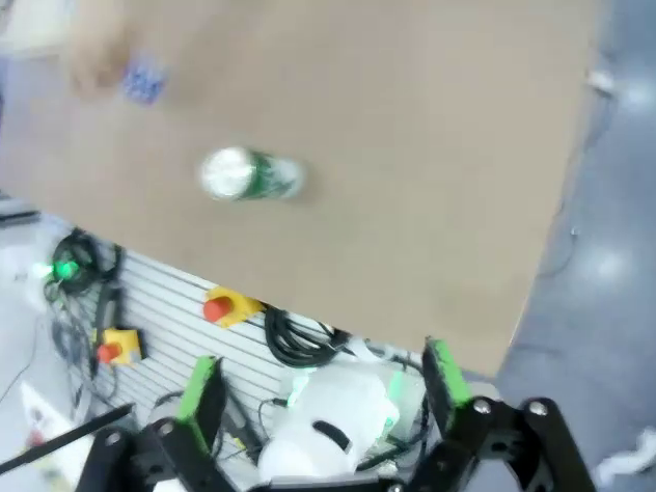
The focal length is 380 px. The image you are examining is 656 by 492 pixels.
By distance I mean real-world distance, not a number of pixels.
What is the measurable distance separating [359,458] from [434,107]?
1.509 feet

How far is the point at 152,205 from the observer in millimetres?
531

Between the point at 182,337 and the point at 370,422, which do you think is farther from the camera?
the point at 182,337

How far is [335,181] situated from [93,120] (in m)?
0.47

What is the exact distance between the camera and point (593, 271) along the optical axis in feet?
3.67

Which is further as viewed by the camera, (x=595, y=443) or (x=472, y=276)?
(x=595, y=443)

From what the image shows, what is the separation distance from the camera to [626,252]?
1.07 metres

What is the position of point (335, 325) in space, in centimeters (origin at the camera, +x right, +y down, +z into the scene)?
(1.0, 10.1, 46.7)

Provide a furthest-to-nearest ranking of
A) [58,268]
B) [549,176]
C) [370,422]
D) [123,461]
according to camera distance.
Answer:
[58,268] > [370,422] > [549,176] > [123,461]

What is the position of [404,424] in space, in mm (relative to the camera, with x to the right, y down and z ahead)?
(131, 305, 580)

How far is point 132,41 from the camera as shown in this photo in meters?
0.51

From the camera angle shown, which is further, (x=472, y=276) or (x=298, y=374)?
(x=298, y=374)

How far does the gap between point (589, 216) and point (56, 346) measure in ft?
5.92

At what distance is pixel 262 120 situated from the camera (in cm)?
46.2

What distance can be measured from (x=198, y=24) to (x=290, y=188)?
31.2 cm

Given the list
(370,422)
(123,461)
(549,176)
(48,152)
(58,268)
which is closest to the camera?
(123,461)

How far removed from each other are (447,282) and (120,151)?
1.764ft

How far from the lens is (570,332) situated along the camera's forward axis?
1162 millimetres

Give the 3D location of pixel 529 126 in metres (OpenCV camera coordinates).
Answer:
(0.231, -0.139, 0.369)

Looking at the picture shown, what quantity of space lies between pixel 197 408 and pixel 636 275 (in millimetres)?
1538

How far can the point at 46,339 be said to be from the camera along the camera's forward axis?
0.89 m

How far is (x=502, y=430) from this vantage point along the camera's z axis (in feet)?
0.30

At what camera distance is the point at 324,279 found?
0.46 metres
